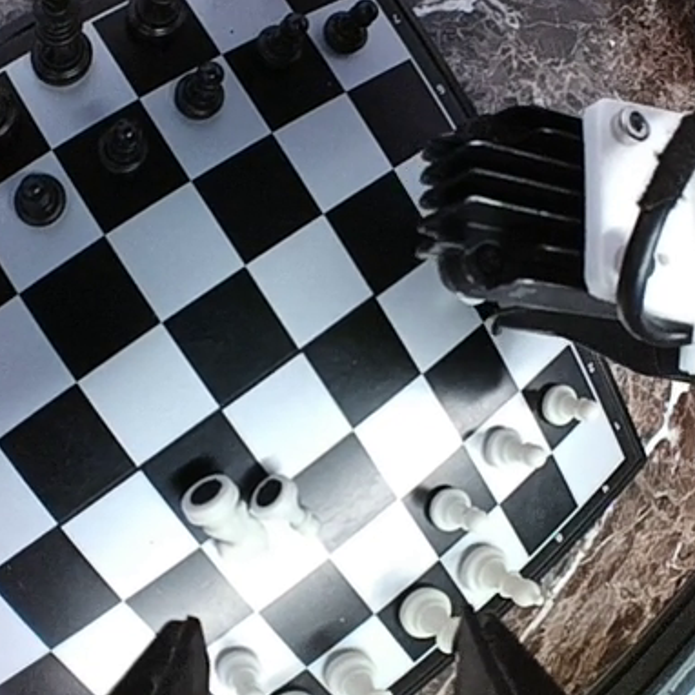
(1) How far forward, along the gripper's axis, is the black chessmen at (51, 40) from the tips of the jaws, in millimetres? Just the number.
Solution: 103
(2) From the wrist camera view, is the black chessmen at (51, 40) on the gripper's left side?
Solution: Yes.
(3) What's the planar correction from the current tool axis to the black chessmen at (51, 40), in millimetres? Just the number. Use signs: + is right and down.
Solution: [-75, -95]
